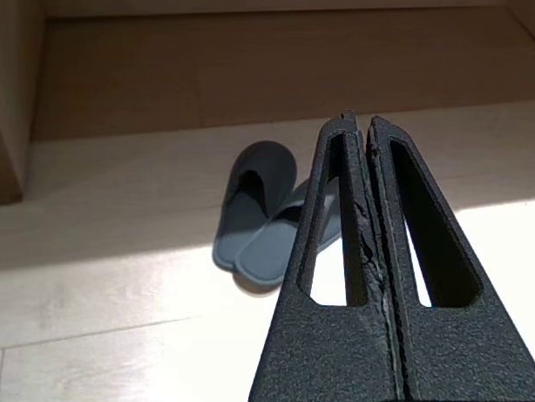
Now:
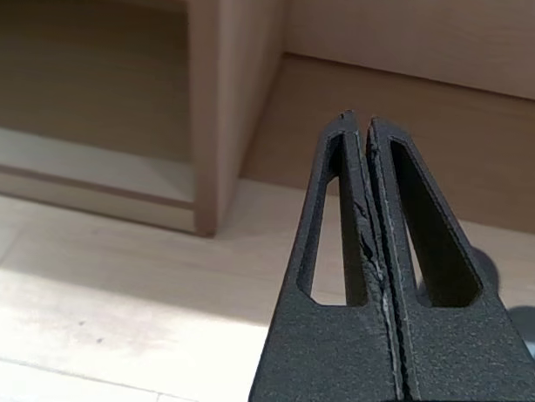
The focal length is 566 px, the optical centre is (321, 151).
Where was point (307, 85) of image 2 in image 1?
[80, 44]
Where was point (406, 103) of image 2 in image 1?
[182, 39]
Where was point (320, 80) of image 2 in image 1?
[92, 37]
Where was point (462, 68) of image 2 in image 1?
out of view
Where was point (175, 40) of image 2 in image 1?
out of view
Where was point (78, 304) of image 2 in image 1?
out of view
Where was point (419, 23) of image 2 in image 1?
out of view
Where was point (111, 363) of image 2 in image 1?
out of view
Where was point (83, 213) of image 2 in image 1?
out of view
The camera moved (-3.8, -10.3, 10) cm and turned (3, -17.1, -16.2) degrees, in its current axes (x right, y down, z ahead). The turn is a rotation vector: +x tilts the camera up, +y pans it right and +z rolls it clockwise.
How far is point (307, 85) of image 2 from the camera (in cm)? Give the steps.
In image 1: (80, 44)
Lens distortion: small
Without the rotation = (80, 44) rotated by (-3, 17.1, 16.2) degrees = (293, 45)
Parallax in y = 45 - 85 = -40 px
Pixels from centre = 45 - 151 = -106 px
Depth = (focal length * move down - pixels from centre * move ahead) / parallax = (566 * (-10.3) - (-106) * 10) / (-40) = (-5829.8 - (-1060)) / (-40) = -4769.8 / (-40) = 119.2 cm
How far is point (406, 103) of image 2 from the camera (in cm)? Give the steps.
In image 1: (182, 39)
Lens distortion: small
Without the rotation = (182, 39) rotated by (-3, 17.1, 16.2) degrees = (383, 61)
Parallax in y = 61 - 103 = -42 px
Pixels from centre = 61 - 151 = -90 px
Depth = (focal length * move down - pixels from centre * move ahead) / parallax = (566 * (-10.3) - (-90) * 10) / (-42) = (-5829.8 - (-900)) / (-42) = -4929.8 / (-42) = 117.4 cm
